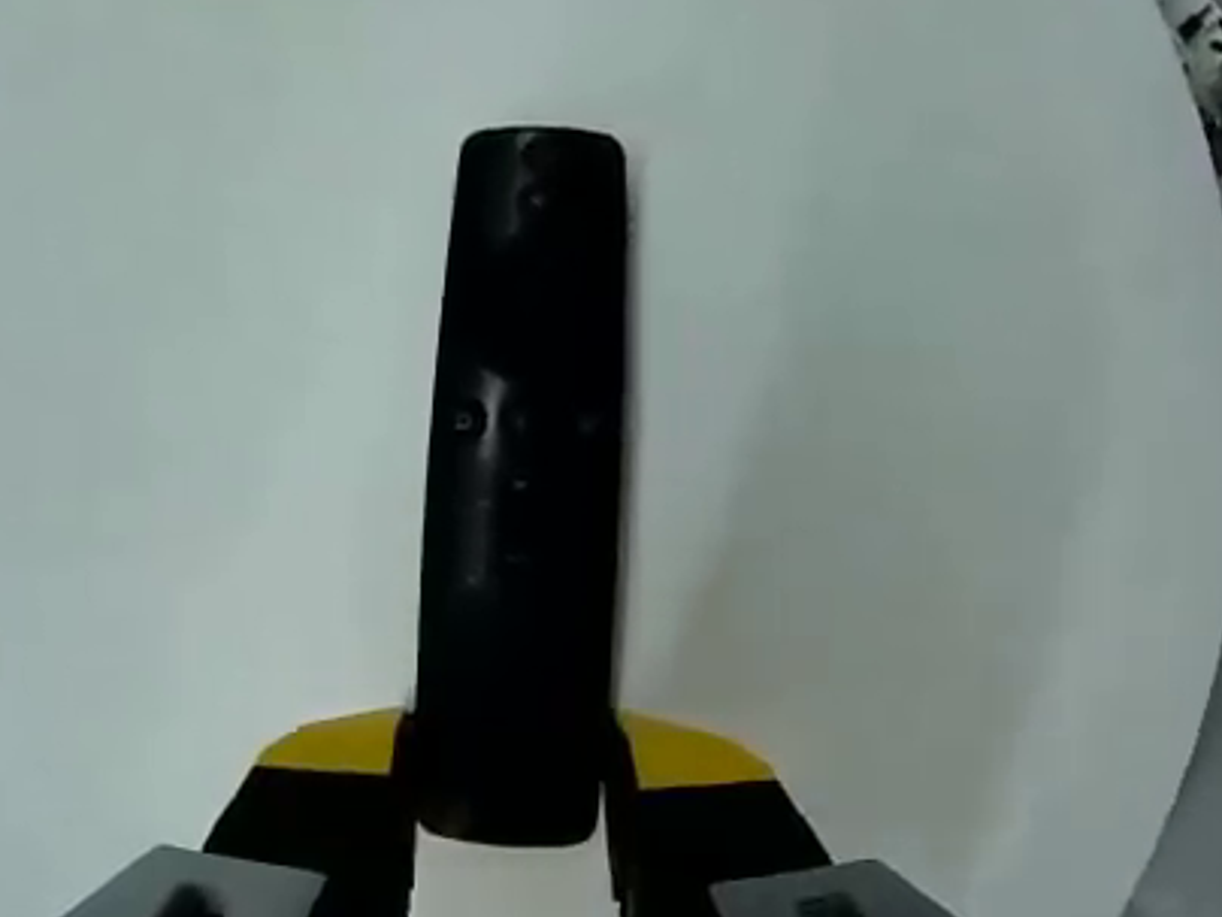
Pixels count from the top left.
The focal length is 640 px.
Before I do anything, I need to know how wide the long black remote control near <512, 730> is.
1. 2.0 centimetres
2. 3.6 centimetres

2

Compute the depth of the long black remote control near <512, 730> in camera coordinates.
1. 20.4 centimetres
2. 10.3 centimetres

2

